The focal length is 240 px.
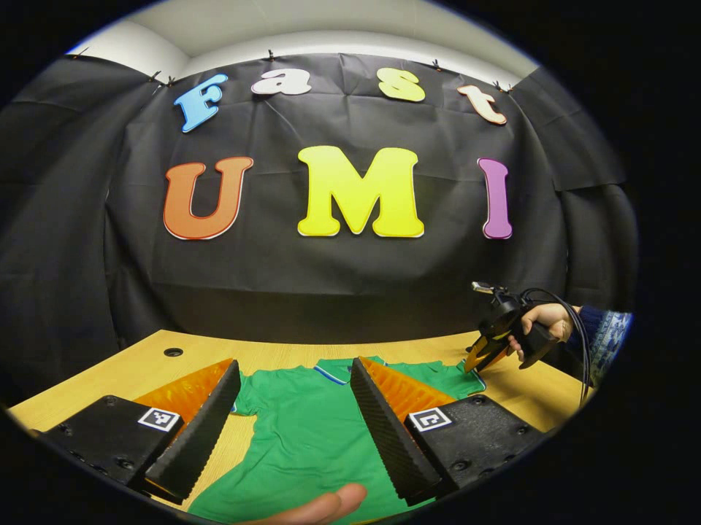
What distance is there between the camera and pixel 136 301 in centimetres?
51.9

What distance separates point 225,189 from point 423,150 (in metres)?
0.613

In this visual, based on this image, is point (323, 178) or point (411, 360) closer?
point (411, 360)

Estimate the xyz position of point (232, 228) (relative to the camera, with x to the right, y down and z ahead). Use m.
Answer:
(-0.315, -0.108, 0.568)

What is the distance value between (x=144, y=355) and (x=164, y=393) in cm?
52.8

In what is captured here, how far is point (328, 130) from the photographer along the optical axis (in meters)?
0.598

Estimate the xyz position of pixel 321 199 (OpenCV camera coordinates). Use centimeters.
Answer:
(-7.2, -19.0, 59.5)

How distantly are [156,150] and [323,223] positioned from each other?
66.7 centimetres

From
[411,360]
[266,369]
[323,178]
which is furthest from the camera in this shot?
[323,178]

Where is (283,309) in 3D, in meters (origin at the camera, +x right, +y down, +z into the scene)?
(-0.176, 0.144, 0.594)

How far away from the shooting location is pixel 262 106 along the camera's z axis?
58.0cm

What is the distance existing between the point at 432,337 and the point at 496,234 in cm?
40.9

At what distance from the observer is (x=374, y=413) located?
92mm

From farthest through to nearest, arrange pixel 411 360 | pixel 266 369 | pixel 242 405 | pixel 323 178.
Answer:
pixel 323 178 → pixel 411 360 → pixel 266 369 → pixel 242 405

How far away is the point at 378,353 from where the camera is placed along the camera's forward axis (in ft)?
1.879

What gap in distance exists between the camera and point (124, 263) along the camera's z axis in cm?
49.5

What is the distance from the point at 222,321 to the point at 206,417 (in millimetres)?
609

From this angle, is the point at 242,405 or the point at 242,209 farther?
the point at 242,209

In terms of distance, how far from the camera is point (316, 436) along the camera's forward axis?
0.798 ft

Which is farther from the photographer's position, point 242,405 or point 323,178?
point 323,178

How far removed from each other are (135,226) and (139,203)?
0.089 meters

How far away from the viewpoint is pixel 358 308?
61.8 centimetres

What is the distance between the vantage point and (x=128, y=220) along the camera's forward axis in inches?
18.70
